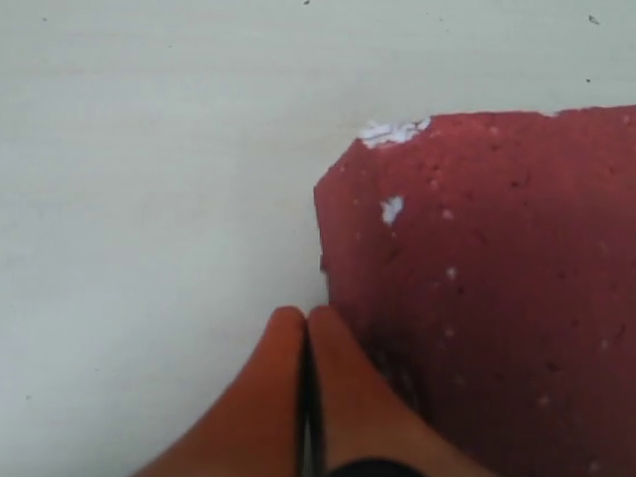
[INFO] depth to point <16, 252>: 13 centimeters
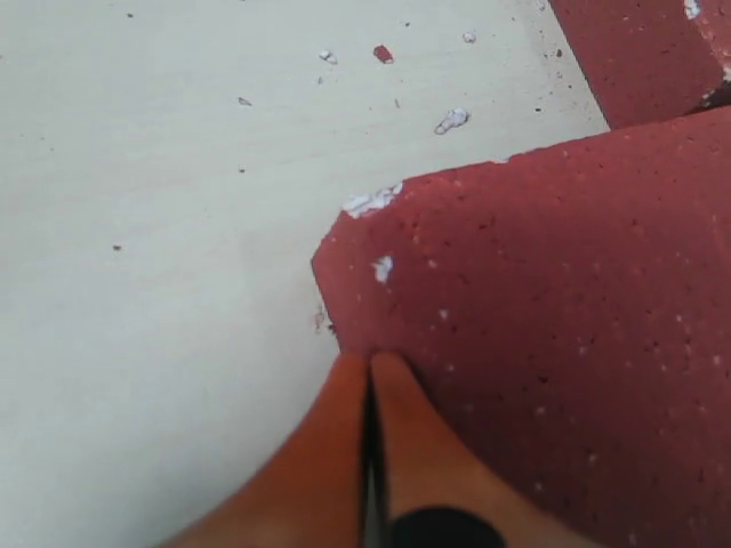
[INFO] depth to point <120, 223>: 16 centimeters
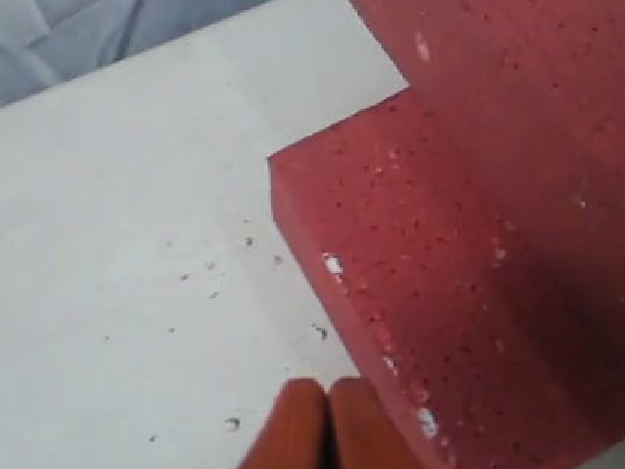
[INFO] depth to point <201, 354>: 25 centimeters
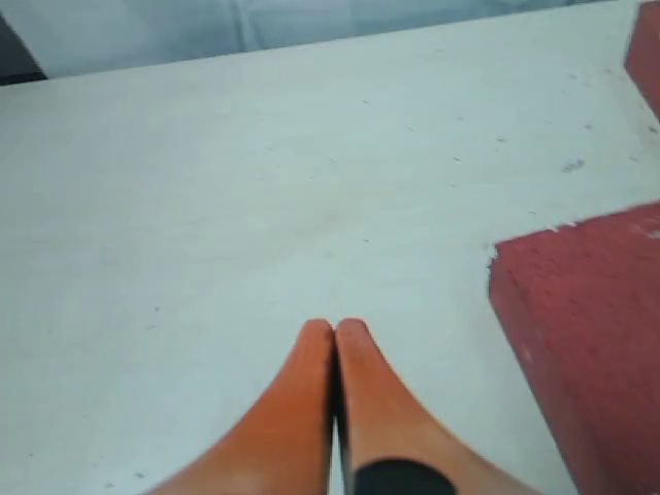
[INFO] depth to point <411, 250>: 31 centimeters
